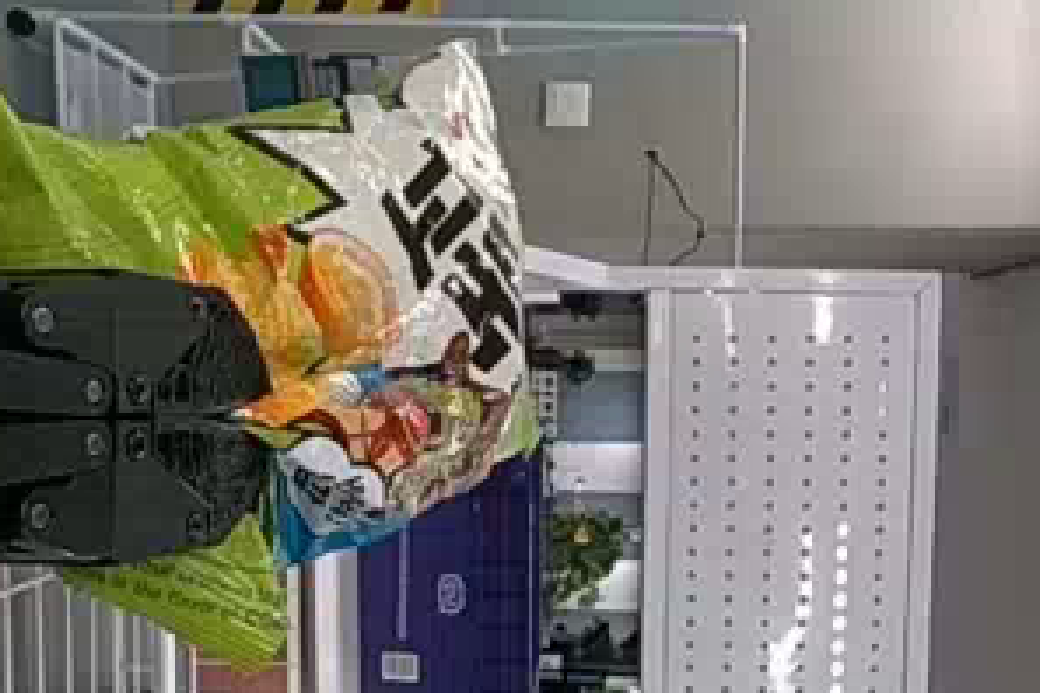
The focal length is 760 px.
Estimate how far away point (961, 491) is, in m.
2.868
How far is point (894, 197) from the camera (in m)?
2.041
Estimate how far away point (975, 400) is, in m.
2.780
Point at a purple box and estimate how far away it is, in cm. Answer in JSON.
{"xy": [449, 575], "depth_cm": 137.3}
